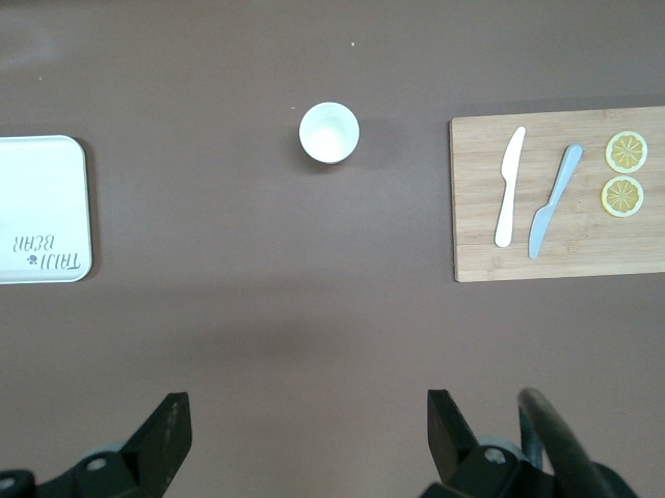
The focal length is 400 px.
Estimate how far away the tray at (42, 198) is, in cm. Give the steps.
Actual size ≈ 22.2 cm
Opposite edges: (46, 136), (46, 282)
Size in pixels = 282 − 136 = 146 px
Distance = focal length × actual size / size in pixels = 400 × 22.2 / 146 = 60.8 cm
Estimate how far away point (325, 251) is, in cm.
60.4
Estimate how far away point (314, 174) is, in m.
0.599
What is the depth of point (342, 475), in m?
0.621
